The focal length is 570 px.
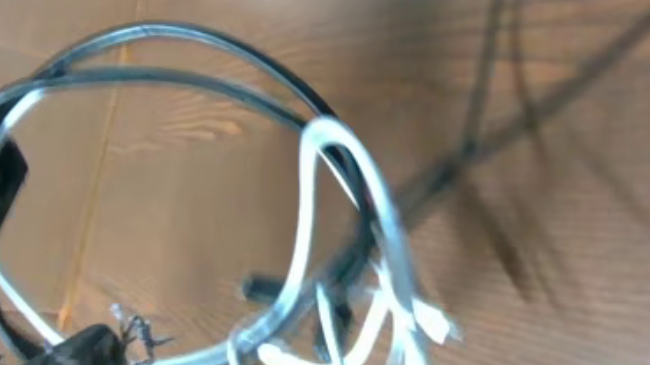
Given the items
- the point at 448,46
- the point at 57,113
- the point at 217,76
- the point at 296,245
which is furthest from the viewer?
the point at 57,113

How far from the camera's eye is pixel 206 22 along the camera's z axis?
0.666 metres

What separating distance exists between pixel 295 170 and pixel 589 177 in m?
0.239

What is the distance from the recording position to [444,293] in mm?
280

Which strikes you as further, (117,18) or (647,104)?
(117,18)

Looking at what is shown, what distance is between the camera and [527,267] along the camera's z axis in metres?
0.243

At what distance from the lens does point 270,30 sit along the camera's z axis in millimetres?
517

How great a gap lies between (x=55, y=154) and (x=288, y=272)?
656mm

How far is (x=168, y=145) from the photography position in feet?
2.258

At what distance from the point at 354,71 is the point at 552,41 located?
6.19 inches

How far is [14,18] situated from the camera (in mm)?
893

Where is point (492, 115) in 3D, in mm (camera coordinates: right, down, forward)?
(83, -33, 276)

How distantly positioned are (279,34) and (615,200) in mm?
349

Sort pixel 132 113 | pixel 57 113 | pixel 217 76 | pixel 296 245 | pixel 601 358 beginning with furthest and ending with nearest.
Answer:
pixel 57 113, pixel 132 113, pixel 217 76, pixel 296 245, pixel 601 358

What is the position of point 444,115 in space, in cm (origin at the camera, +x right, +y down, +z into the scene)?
(6.5, -3.6, 30.4)

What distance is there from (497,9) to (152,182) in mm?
518

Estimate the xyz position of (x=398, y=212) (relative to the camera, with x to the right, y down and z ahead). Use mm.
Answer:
(42, 17, 321)

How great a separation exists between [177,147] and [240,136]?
16.3 cm

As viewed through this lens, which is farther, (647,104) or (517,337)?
(517,337)

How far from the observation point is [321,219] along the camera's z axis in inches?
15.15

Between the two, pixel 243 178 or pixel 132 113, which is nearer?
pixel 243 178

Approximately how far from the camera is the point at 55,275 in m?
0.928

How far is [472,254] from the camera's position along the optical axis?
270 millimetres
